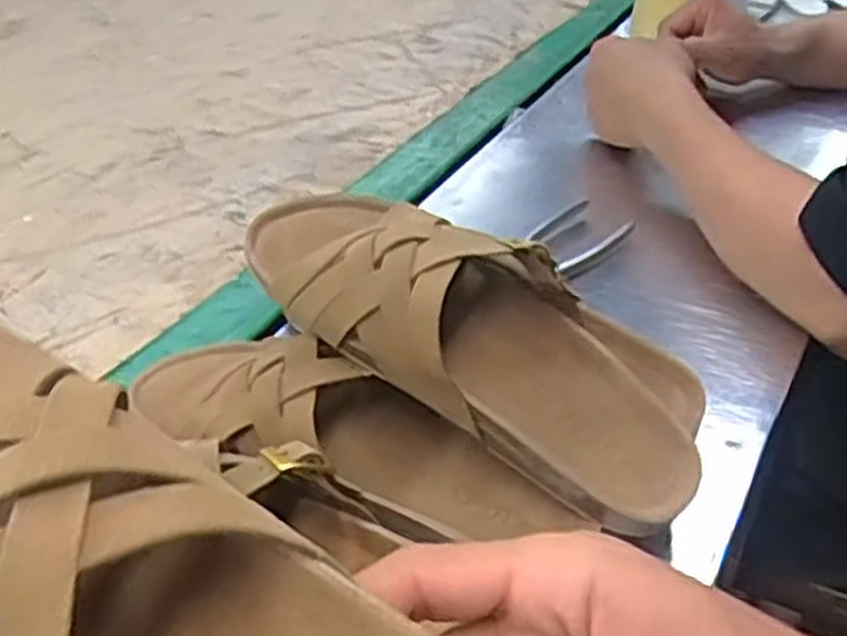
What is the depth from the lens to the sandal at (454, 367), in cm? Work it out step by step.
Edges: (264, 211), (695, 491)
Actual size across the view ≈ 26.6 cm
Size in pixels = √((695 − 264)² + (491 − 211)²) = 514 px
Focal length ≈ 910 px
Depth = focal length × actual size / size in pixels = 910 × 26.6 / 514 = 47.1 cm
